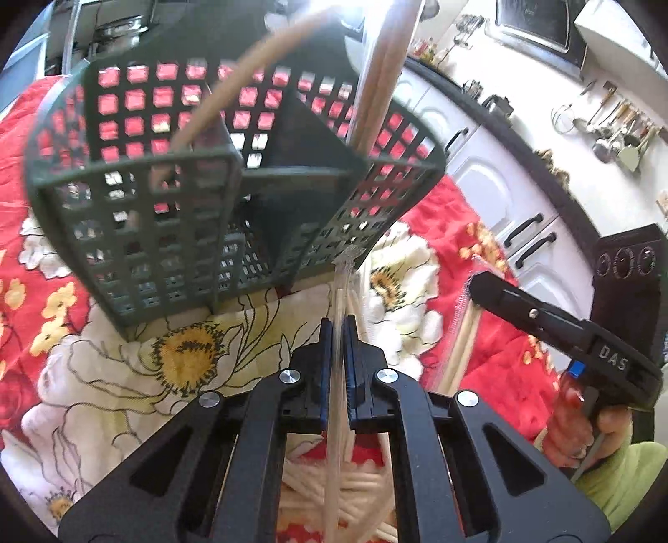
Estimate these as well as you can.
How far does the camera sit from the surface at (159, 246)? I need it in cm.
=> I'd estimate 7.4 cm.
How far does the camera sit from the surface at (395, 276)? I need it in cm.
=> I'd estimate 21.2 cm.
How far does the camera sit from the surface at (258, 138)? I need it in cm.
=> I'd estimate 13.8 cm.
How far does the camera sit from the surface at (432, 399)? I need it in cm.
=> I'd estimate 7.1 cm.
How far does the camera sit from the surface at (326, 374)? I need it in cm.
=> I'd estimate 8.1 cm.
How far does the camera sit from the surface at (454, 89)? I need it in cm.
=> I'd estimate 67.5 cm.
